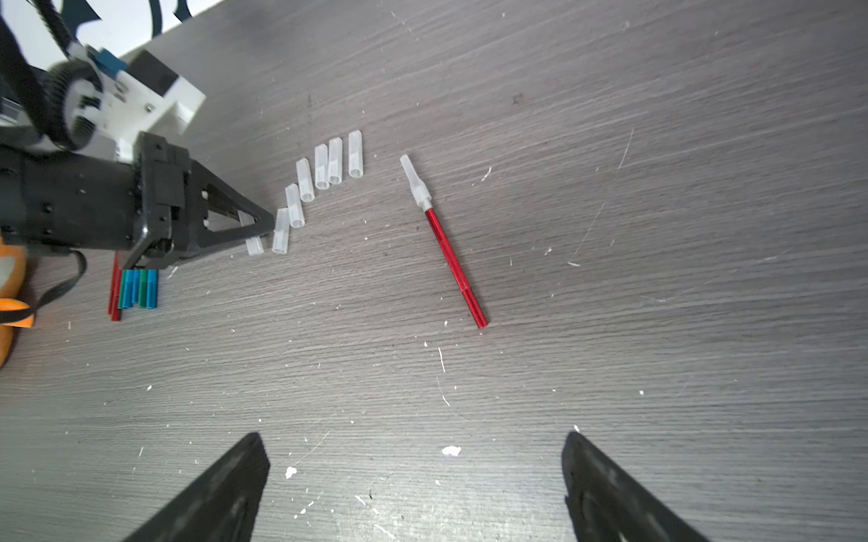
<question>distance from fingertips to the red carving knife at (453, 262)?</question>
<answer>147 mm.</answer>
